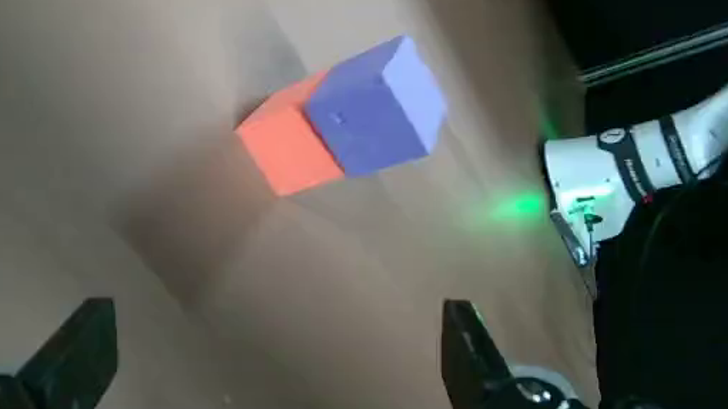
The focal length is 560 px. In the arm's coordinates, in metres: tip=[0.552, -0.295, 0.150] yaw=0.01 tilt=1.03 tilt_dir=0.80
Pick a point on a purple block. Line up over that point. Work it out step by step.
Purple block: pixel (375, 110)
Where the gripper would land: (36, 354)
Offset right in the image ≈ 0.119 m
Offset up in the image ≈ 0.142 m
Image right, in the arm's axes = (cos(yaw), sin(yaw)) = (cos(0.01), sin(0.01)) = (1.000, 0.010)
Image up, in the arm's axes = (-sin(yaw), cos(yaw)) = (-0.010, 1.000)
Move = offset right * image right + offset up * image up = 0.119 * (1.000, 0.010) + 0.142 * (-0.010, 1.000) = (0.118, 0.143) m
Goal = tip + move = (0.552, -0.295) + (0.118, 0.143) = (0.670, -0.152) m
Length of the move = sqrt(0.118^2 + 0.143^2) = 0.185 m
Lined up to begin with (within 0.02 m)? 0.185 >= 0.02, so no
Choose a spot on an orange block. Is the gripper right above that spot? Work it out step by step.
Orange block: pixel (289, 153)
Where the gripper would land: (36, 354)
Offset right in the image ≈ 0.124 m
Offset up in the image ≈ 0.141 m
Image right, in the arm's axes = (cos(yaw), sin(yaw)) = (cos(0.01), sin(0.01)) = (1.000, 0.010)
Image up, in the arm's axes = (-sin(yaw), cos(yaw)) = (-0.010, 1.000)
Move = offset right * image right + offset up * image up = 0.124 * (1.000, 0.010) + 0.141 * (-0.010, 1.000) = (0.123, 0.142) m
Goal = tip + move = (0.552, -0.295) + (0.123, 0.142) = (0.675, -0.153) m
Length of the move = sqrt(0.123^2 + 0.142^2) = 0.188 m
Lined up (within 0.02 m)? 0.188 >= 0.02, so no
